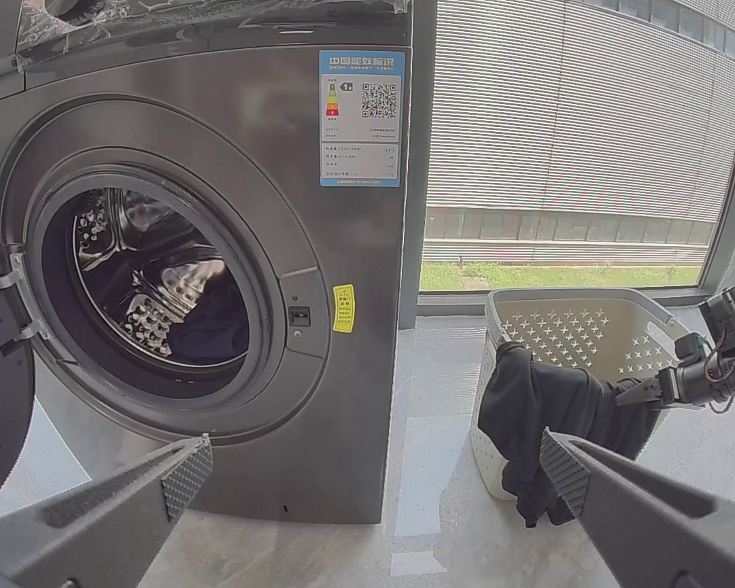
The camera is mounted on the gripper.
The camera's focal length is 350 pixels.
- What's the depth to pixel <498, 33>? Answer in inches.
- 31.9 in
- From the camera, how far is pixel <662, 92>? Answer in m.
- 0.876 m
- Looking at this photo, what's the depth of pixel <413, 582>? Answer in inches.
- 19.4 in
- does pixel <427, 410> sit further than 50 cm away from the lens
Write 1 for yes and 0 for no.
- 1
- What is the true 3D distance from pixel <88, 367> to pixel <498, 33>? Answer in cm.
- 120.7 cm
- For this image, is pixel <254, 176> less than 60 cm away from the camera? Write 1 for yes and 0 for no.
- 1
